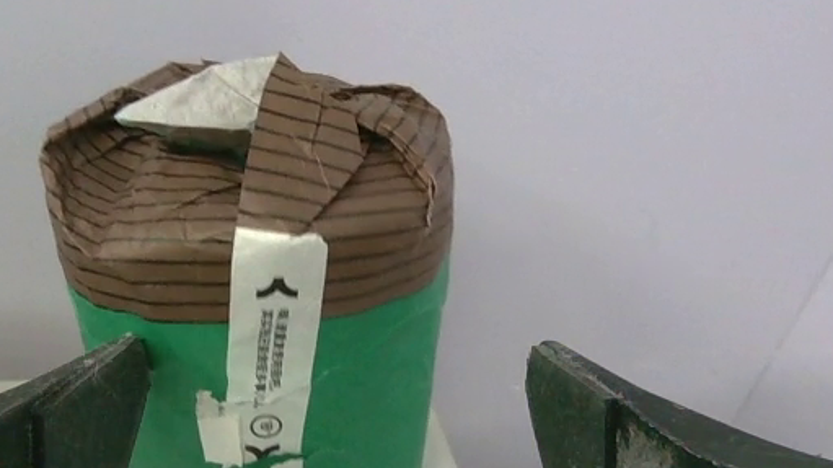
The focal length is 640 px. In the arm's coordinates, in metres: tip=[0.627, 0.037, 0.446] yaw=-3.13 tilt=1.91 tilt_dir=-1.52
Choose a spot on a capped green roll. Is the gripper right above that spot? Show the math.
Capped green roll: at (264, 377)
Where the gripper would land: (347, 346)
Error right in the image ≈ -0.018 m
Error up in the image ≈ -0.008 m
Image right, in the arm's axes = (cos(yaw), sin(yaw)) = (cos(-3.13), sin(-3.13)) = (-1.000, -0.012)
Image up, in the arm's axes = (-sin(yaw), cos(yaw)) = (0.012, -1.000)
Move = error right × image right + error up × image up = -0.018 × (-1.000, -0.012) + (-0.008) × (0.012, -1.000) = (0.018, 0.008) m
New position = tip + move = (0.627, 0.037) + (0.018, 0.008) = (0.645, 0.045) m
Distance to move = √(0.018² + 0.008²) = 0.01970 m
Lined up (within 0.02 m)? 0.01970 < 0.02, so yes
